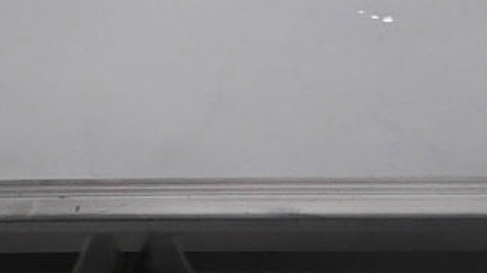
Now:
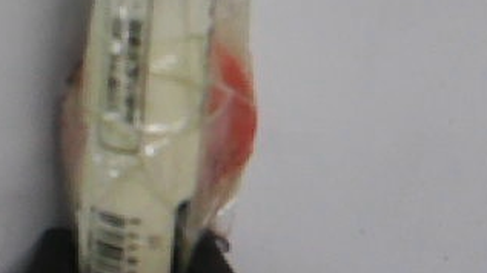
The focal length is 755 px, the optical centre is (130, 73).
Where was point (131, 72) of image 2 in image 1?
out of view
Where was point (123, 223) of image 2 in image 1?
out of view
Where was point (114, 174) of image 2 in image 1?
out of view
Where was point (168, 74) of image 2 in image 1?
out of view
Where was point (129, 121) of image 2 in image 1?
out of view
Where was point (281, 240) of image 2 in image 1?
out of view
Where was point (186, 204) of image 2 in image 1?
out of view
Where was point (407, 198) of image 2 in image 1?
out of view
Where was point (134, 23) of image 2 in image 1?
out of view
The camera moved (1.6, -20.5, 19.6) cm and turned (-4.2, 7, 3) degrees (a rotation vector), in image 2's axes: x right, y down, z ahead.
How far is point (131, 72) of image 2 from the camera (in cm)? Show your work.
In image 1: out of view, so can't triangulate
Estimated depth ~ 9.1 cm
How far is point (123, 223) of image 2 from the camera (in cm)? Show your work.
In image 1: out of view, so can't triangulate
Estimated depth ~ 9.5 cm
